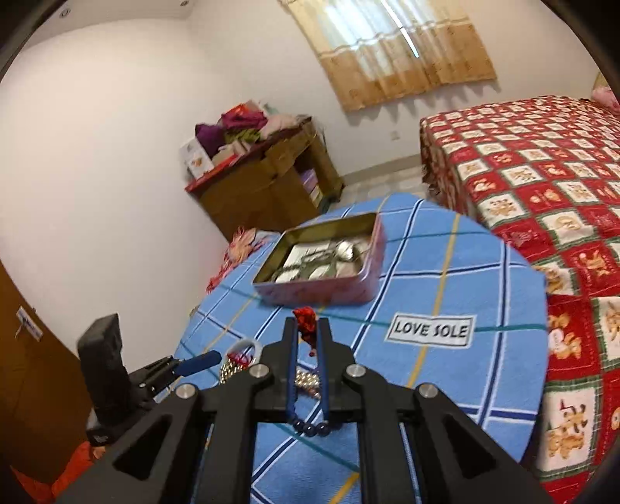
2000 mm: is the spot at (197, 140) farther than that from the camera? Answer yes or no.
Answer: no
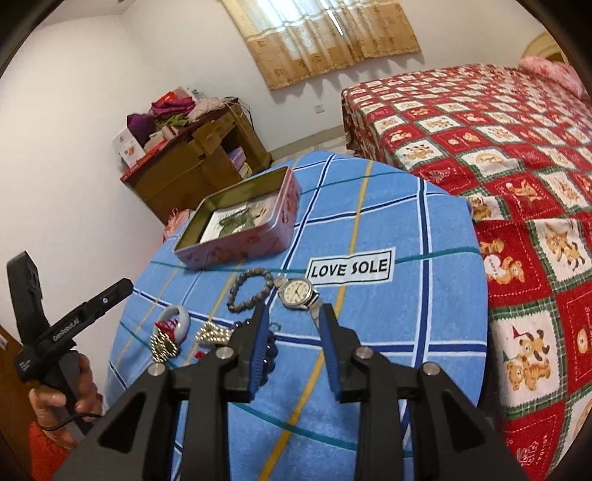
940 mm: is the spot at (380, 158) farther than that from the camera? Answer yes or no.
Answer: no
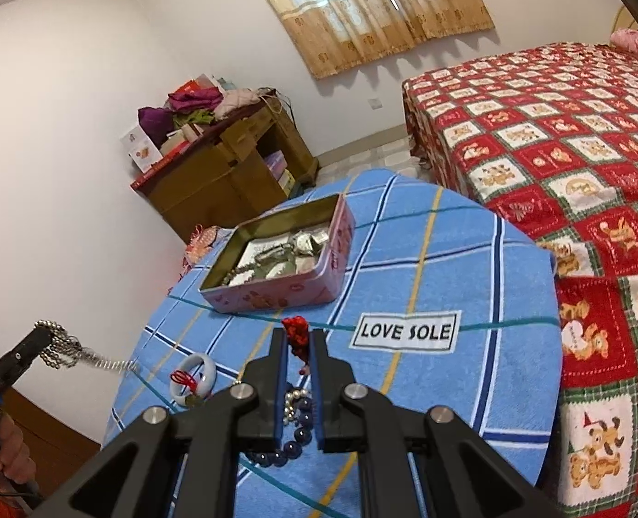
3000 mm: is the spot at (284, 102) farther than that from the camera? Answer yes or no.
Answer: no
